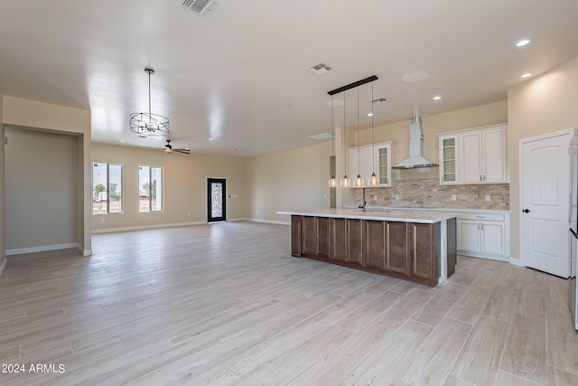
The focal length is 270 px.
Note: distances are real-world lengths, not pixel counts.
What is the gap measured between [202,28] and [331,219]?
10.9ft

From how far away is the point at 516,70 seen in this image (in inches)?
151

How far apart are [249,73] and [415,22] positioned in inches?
86.6

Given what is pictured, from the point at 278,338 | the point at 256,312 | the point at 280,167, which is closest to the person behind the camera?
the point at 278,338

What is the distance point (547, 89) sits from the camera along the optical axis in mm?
3971

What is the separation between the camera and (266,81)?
13.8 feet

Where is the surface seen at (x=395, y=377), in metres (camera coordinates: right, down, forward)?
(0.72, 1.25, 1.82)

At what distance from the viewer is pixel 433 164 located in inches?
225

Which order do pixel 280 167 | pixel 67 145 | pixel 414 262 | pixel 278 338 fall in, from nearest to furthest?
pixel 278 338 < pixel 414 262 < pixel 67 145 < pixel 280 167

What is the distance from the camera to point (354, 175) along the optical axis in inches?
277

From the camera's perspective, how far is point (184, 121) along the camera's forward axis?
6387 millimetres

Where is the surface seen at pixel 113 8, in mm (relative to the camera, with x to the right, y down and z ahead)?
(-1628, -1707, 2486)

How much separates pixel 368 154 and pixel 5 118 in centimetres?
727

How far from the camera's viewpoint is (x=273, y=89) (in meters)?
4.50

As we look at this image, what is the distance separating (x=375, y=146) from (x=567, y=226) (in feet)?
12.3

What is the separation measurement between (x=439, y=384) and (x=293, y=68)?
372cm

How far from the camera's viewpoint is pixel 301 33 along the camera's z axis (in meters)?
2.94

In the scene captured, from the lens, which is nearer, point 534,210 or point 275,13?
point 275,13

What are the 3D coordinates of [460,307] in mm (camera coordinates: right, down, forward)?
(1849, 1239, 2898)

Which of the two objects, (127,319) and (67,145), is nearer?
(127,319)

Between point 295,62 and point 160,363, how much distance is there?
11.7ft

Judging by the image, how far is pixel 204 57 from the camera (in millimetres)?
3424
